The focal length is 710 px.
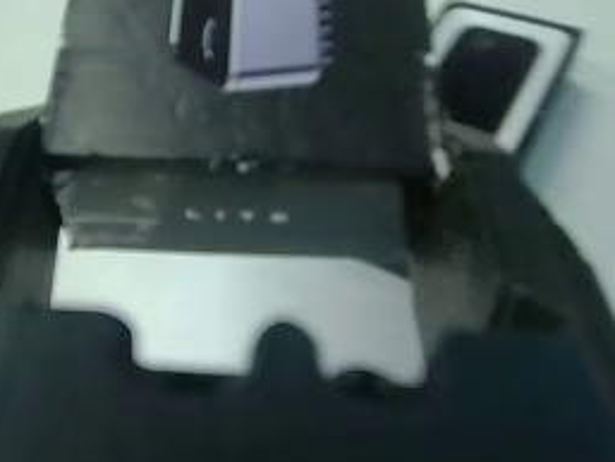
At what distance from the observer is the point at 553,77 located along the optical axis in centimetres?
24.2

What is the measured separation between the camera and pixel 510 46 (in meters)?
0.251

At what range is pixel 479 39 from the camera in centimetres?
25.5

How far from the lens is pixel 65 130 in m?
0.093

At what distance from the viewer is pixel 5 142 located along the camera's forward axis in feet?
0.288

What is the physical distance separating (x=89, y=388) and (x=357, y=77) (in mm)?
64

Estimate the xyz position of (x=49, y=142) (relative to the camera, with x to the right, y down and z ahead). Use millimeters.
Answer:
(-35, -12, 92)

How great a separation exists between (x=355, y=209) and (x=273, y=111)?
1.8 cm

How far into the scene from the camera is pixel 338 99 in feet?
0.325

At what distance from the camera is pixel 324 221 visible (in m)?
0.104

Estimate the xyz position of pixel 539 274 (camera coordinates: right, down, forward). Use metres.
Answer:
(0.025, 0.005, 0.080)

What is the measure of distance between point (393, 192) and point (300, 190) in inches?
0.50

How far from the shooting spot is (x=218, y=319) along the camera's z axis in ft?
0.713

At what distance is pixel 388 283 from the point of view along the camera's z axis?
0.222 meters

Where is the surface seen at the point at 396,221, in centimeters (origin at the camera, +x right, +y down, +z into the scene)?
(1.3, -0.1, 10.4)

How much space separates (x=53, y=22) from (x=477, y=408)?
0.312 meters
